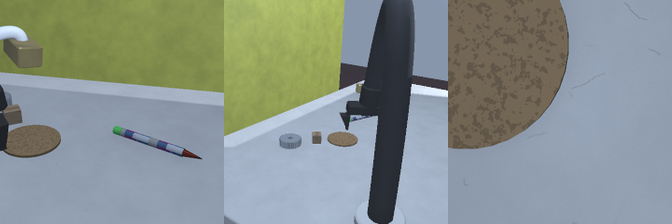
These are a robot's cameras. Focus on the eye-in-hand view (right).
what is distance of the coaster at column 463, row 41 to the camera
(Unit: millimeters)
About 143 millimeters.
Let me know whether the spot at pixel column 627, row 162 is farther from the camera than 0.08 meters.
Yes.
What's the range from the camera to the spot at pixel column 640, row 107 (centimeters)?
About 14.2 centimeters.
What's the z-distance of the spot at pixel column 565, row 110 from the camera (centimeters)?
About 14.5 centimeters.
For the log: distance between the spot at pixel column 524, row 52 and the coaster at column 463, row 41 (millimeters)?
About 26 millimeters.
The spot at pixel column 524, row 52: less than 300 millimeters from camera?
Yes.
